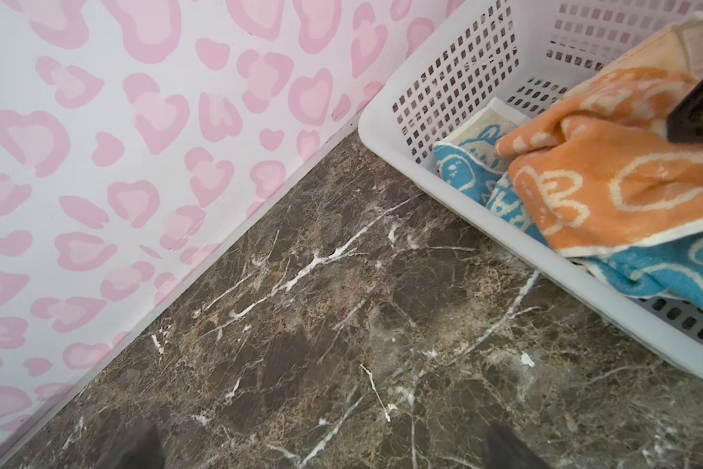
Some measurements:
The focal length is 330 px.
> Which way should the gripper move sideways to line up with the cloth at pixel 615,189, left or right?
right
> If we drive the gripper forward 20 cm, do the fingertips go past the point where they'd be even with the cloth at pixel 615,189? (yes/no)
yes
